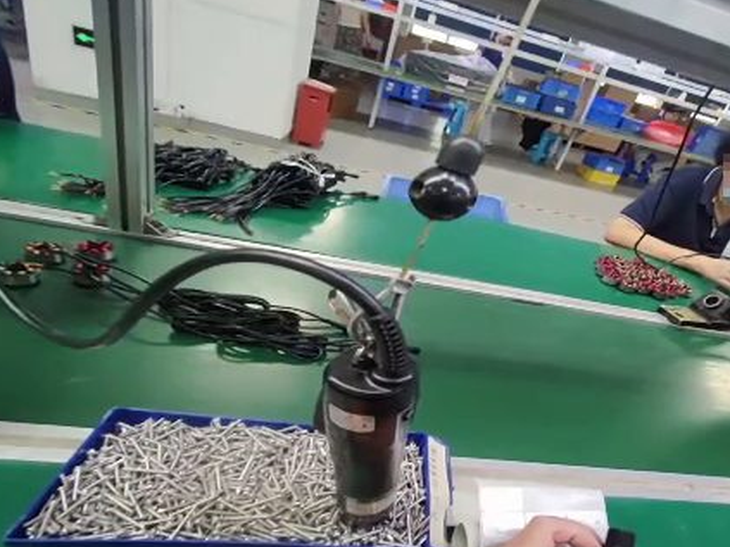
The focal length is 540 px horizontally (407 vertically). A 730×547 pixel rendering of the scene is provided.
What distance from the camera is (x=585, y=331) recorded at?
756 millimetres

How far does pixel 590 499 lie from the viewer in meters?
0.360

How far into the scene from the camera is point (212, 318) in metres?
0.664

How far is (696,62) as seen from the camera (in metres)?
0.569

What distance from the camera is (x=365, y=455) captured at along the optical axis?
0.838 feet

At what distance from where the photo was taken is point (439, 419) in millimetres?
601

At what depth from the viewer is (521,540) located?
0.956 ft

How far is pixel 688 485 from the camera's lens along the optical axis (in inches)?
17.85

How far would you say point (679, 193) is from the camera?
1241 mm
